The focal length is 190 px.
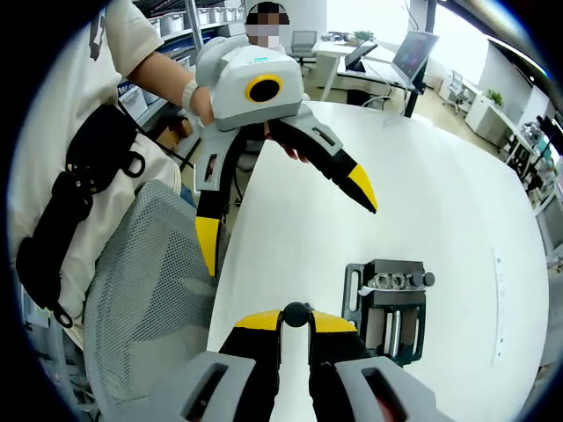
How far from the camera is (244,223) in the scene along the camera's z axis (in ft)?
1.005

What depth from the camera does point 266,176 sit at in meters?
0.353

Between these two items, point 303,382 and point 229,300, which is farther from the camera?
point 229,300

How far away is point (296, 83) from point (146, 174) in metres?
0.208

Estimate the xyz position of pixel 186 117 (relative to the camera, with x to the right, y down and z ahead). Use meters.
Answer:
(-0.984, -1.003, 1.355)

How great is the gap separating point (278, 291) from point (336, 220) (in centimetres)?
14.5

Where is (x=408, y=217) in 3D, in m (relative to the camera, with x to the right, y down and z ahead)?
(0.216, -0.010, 0.294)

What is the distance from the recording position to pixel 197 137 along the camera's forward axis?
147.9 cm

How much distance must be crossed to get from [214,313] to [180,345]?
10.6 cm

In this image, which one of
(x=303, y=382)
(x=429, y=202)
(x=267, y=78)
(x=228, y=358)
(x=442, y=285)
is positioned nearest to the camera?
(x=228, y=358)

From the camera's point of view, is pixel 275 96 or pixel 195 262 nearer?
pixel 275 96

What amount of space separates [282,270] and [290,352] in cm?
12.0

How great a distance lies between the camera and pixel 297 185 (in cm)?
33.8

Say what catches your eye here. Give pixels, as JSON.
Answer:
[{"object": "grey mesh chair", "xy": [150, 291]}]

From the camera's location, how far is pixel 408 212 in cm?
29.8

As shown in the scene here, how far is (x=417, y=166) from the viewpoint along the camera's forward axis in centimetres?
35.5

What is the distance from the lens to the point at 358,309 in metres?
0.226

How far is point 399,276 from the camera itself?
19.8cm
